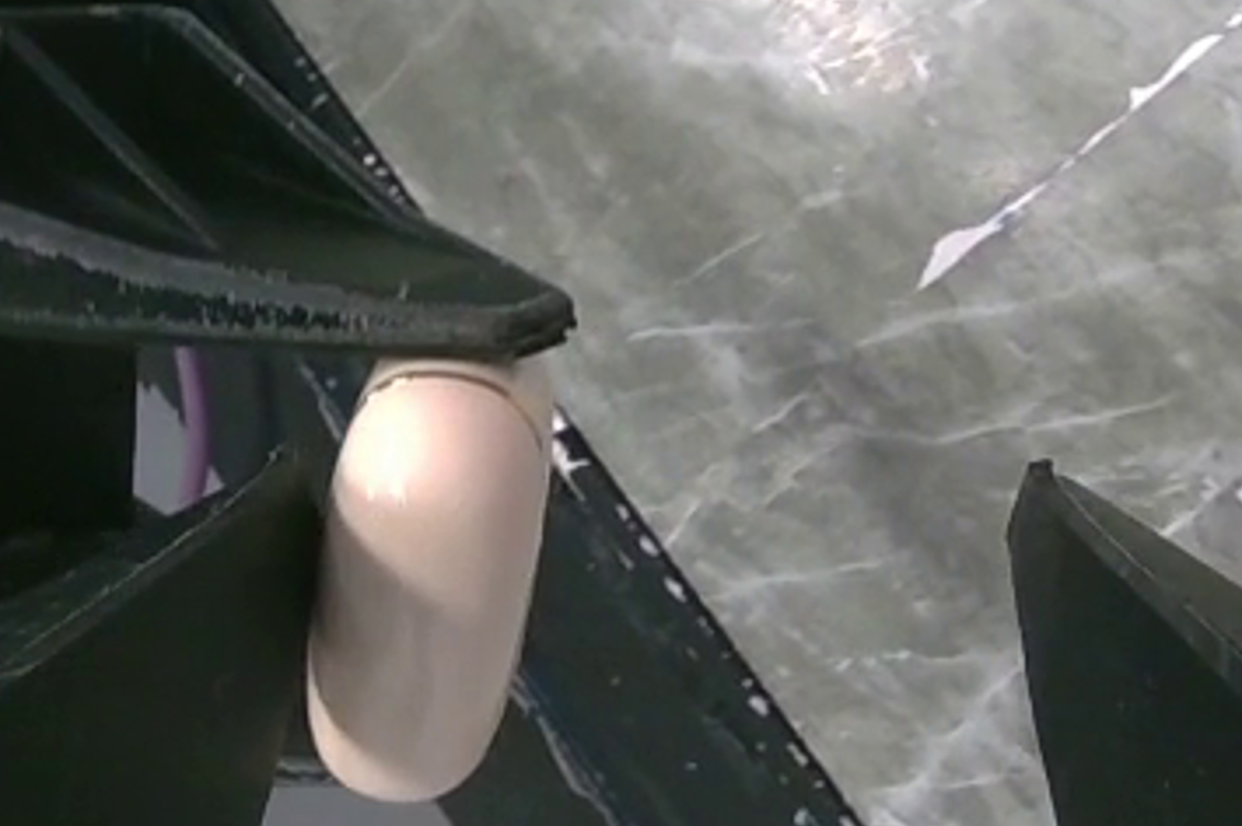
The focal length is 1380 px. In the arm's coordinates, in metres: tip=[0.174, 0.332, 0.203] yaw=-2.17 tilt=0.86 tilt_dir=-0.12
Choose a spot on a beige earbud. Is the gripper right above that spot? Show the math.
Beige earbud: at (446, 453)
Where the gripper would land: (1082, 312)
Offset right in the image ≈ -0.016 m
Offset up in the image ≈ 0.007 m (measured parallel to the ground, though from here the point appears below the landing spot)
Image right, in the arm's axes = (cos(yaw), sin(yaw)) = (cos(-2.17), sin(-2.17)) = (-0.564, -0.826)
Image up, in the arm's axes = (-sin(yaw), cos(yaw)) = (0.826, -0.564)
Move = offset right * image right + offset up * image up = -0.016 * (-0.564, -0.826) + 0.007 * (0.826, -0.564) = (0.015, 0.009) m
Goal = tip + move = (0.174, 0.332) + (0.015, 0.009) = (0.189, 0.341) m
Distance to move = sqrt(0.015^2 + 0.009^2) = 0.017 m
Lined up (within 0.02 m)? 0.017 < 0.02, so yes
